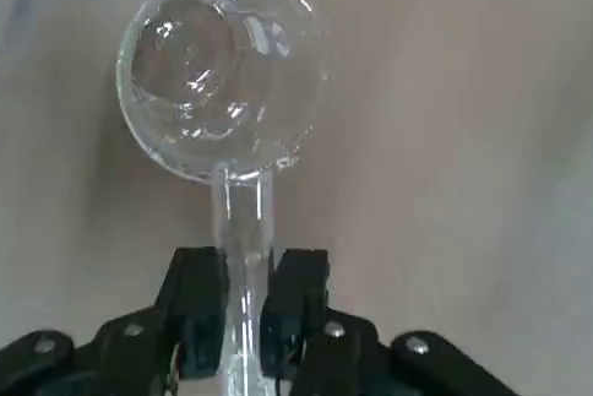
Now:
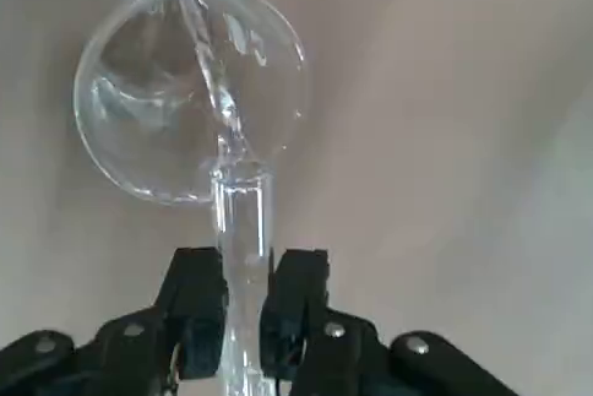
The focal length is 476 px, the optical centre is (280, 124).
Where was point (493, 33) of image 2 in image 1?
[503, 33]
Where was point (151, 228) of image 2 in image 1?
[185, 240]
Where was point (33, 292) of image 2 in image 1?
[72, 310]
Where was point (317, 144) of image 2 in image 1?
[342, 149]
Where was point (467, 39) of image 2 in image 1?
[478, 40]
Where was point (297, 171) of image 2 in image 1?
[324, 177]
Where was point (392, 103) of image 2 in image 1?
[412, 105]
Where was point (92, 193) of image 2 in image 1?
[127, 204]
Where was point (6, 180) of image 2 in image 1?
[46, 194]
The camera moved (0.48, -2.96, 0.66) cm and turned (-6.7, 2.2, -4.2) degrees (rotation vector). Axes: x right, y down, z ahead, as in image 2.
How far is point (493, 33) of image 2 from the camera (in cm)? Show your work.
Same point in image 1: (503, 33)
Lens distortion: small
With the camera's turn undone = (503, 33) rotated by (6.7, -2.2, 4.2) degrees = (495, -8)
Shift in y = -8 - 33 = -41 px
Pixels from centre = -8 - 124 = -132 px
Depth = (focal length * move down - pixels from centre * move ahead) / shift = (476 * (-2.96) - (-132) * 0.66) / (-41) = (-1408.96 - (-87.12)) / (-41) = -1321.84 / (-41) = 32.2 cm
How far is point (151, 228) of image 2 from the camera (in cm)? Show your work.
Same point in image 1: (185, 240)
Lens distortion: small
With the camera's turn undone = (185, 240) rotated by (6.7, -2.2, 4.2) degrees = (162, 175)
Shift in y = 175 - 228 = -53 px
Pixels from centre = 175 - 124 = 51 px
Depth = (focal length * move down - pixels from centre * move ahead) / shift = (476 * (-2.96) - 51 * 0.66) / (-53) = (-1408.96 - 33.66) / (-53) = -1442.62 / (-53) = 27.2 cm
